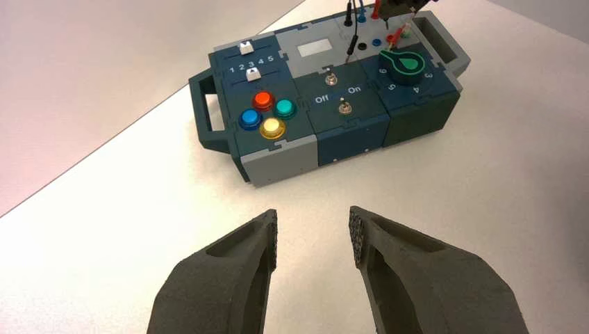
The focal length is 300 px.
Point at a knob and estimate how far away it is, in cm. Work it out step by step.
Position in the image: (403, 64)
Edge pixels: (380, 67), (424, 69)
Size in pixels = √((424 - 380)² + (69 - 67)²) = 44 px
Real size ≈ 5.8 cm
Distance = focal length · real size / size in pixels = 300 · 5.8 / 44 = 39.5 cm
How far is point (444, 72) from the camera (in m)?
0.409
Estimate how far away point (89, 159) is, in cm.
50.0
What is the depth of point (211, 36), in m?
0.526
